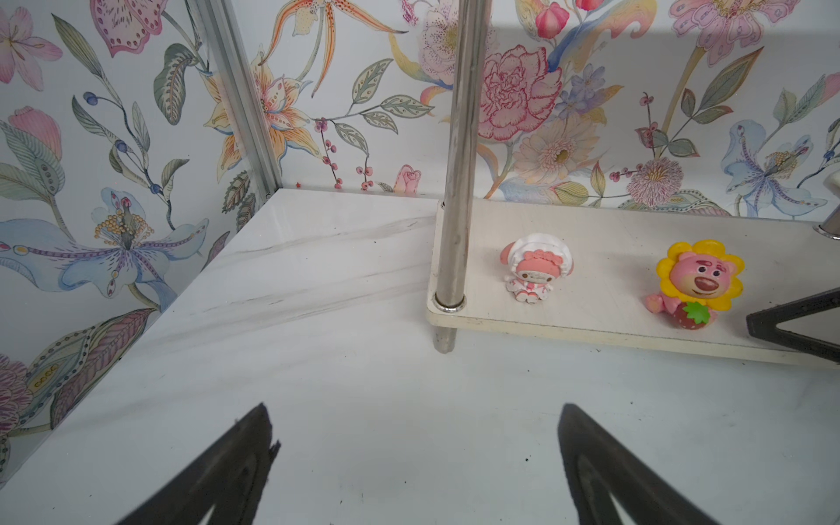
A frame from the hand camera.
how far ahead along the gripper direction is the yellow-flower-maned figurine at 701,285 Looks like 136 mm.
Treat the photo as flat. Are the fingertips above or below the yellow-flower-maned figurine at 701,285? In the photo, the fingertips are below the yellow-flower-maned figurine at 701,285.
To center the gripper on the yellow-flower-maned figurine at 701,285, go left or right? I'm going with right.
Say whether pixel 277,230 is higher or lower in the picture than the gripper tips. In the picture, pixel 277,230 appears higher than the gripper tips.
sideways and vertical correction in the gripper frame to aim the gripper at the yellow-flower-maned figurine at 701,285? Go 227 mm to the right and 37 mm down.
